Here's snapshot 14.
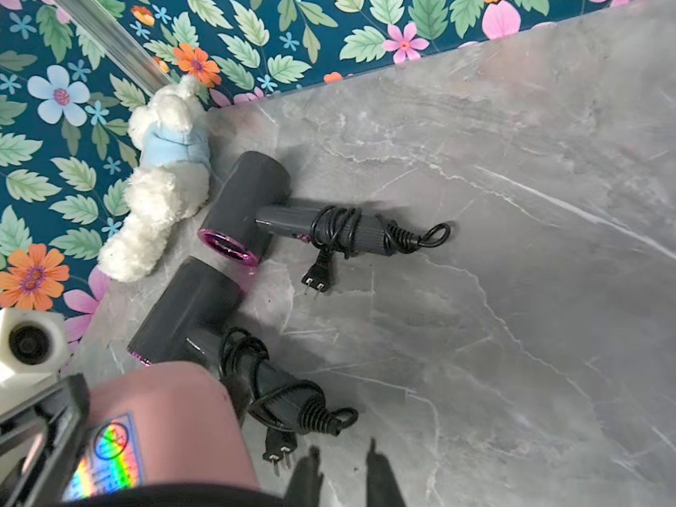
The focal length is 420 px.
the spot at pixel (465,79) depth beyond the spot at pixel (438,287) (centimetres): 9.8
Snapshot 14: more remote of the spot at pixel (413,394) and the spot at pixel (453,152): spot at pixel (453,152)
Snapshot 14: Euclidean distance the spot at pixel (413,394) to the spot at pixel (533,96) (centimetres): 29.0
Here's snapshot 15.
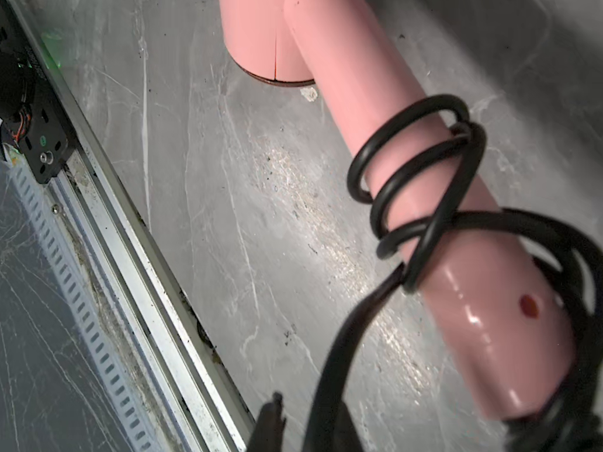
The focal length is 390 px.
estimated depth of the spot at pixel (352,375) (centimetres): 27.9
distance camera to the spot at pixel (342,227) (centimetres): 27.0
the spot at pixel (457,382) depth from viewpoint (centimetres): 24.8
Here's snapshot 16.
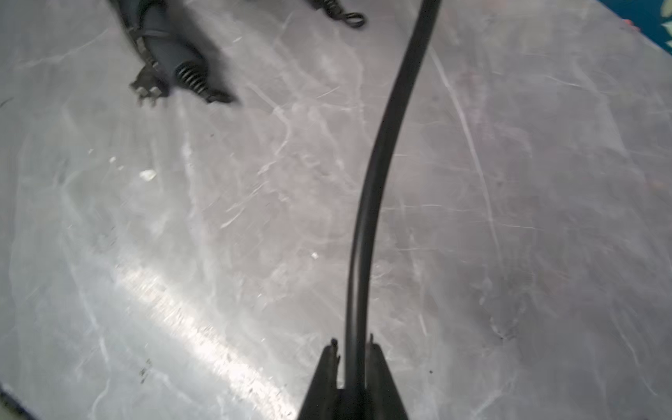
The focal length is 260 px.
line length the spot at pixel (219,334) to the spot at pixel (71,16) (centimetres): 34.9
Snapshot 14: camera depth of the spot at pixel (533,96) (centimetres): 41.0
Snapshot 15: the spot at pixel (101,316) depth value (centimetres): 39.2
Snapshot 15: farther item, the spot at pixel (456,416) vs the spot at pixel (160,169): spot at pixel (160,169)
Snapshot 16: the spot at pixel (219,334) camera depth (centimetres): 24.1
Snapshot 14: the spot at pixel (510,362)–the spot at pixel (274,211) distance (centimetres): 27.0
